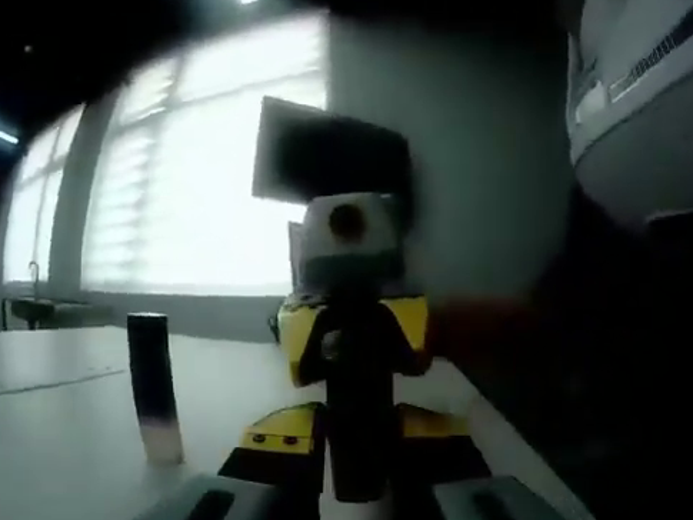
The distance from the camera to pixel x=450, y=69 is 1301 millimeters.
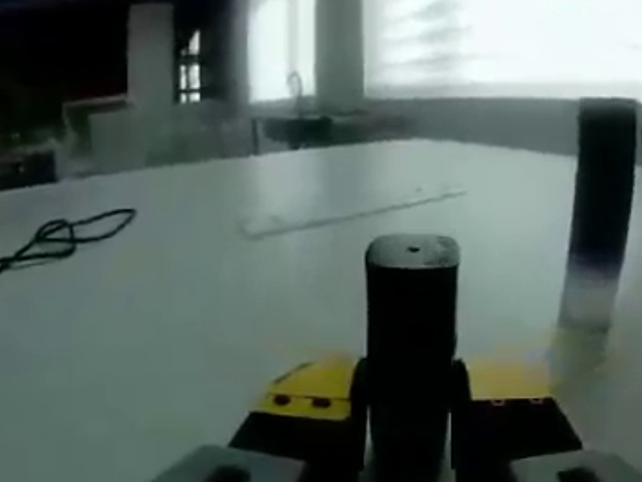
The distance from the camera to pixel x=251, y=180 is 652 millimeters.
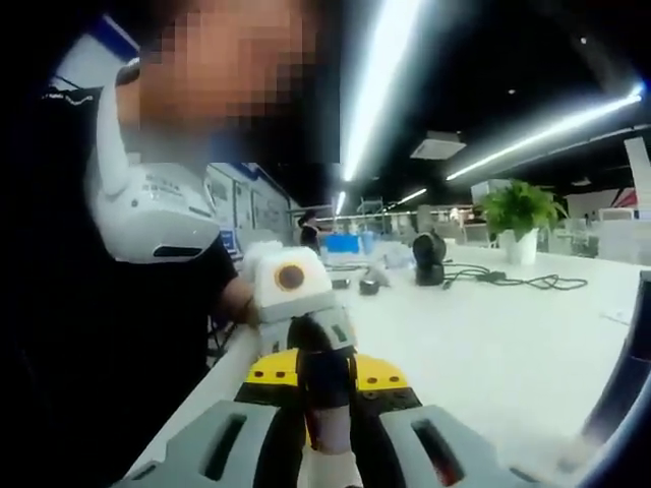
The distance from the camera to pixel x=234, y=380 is 193 millimeters.
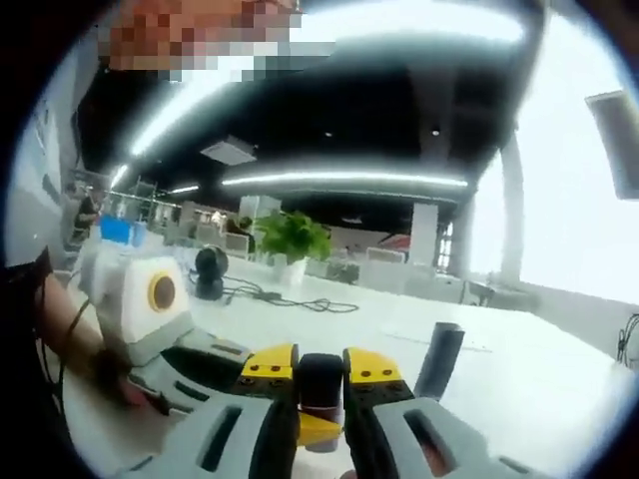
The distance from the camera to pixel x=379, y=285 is 1405 millimeters.
